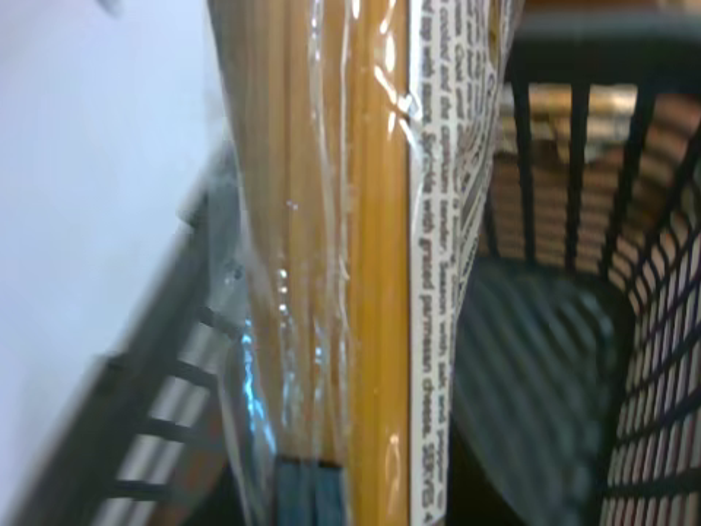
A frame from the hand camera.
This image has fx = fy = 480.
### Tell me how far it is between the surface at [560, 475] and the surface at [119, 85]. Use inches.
about 19.6in

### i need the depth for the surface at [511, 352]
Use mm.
about 417mm

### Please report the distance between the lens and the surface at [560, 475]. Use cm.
about 35.9cm

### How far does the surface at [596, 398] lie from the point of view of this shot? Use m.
about 0.376m

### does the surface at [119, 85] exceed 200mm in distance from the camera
yep

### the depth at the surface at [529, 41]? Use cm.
about 26.8cm

